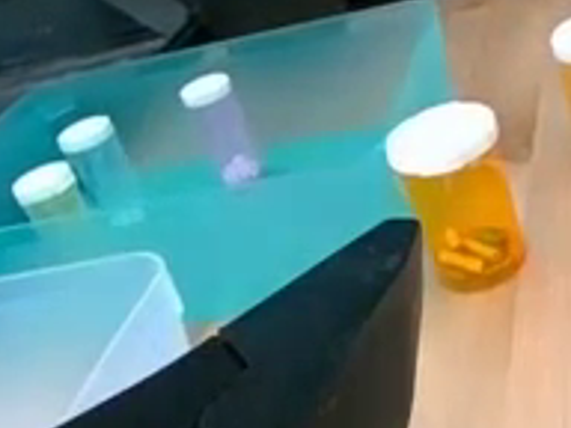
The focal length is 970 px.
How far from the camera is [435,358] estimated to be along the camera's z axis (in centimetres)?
36.3

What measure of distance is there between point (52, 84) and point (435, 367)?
0.32 m

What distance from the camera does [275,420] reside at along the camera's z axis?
0.222 ft

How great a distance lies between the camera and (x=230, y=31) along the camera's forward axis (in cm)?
64.9

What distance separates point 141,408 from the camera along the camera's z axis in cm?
7.0

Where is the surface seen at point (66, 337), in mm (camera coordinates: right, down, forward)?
(-79, 45, 402)

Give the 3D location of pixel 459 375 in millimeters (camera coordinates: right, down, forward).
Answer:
(63, 58, 350)

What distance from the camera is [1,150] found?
545 millimetres

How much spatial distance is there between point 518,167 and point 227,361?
1.300 feet

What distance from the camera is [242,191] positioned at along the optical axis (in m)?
0.40

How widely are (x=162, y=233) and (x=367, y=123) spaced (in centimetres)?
17.6

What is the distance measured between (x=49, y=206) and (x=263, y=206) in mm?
121

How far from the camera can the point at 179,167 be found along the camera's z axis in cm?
57.3

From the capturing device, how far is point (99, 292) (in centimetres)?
38.6

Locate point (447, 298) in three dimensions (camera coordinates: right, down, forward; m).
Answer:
(0.066, 0.034, 0.390)

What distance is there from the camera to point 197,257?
16.55 inches
